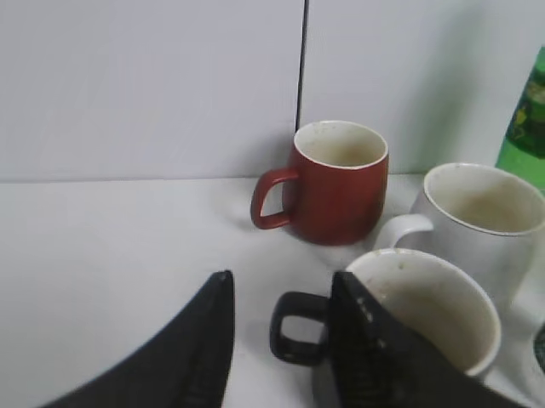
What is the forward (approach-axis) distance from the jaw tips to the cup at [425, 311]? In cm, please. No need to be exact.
Close to 11 centimeters.
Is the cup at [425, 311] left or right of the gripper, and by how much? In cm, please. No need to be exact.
9 centimeters right, roughly.
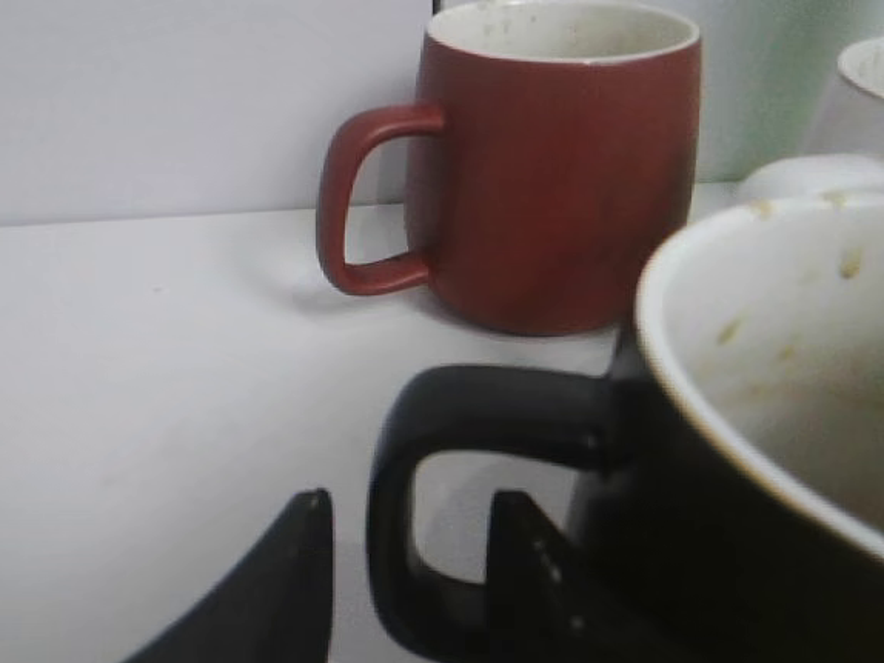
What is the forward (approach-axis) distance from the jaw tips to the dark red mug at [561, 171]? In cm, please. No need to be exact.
Close to 11 centimeters.
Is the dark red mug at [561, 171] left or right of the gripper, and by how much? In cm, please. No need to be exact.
4 centimeters right, roughly.
